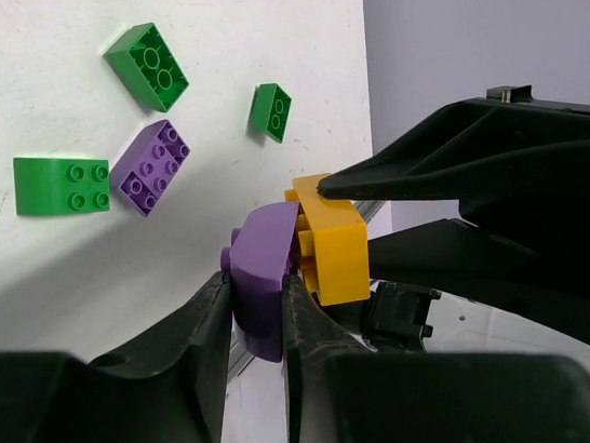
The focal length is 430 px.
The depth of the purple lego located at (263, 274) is 0.127 m.
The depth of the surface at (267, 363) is 0.476 m.
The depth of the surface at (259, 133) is 0.425 m.
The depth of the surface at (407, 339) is 0.488 m.
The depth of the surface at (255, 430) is 0.470 m.
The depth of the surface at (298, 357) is 0.079 m.
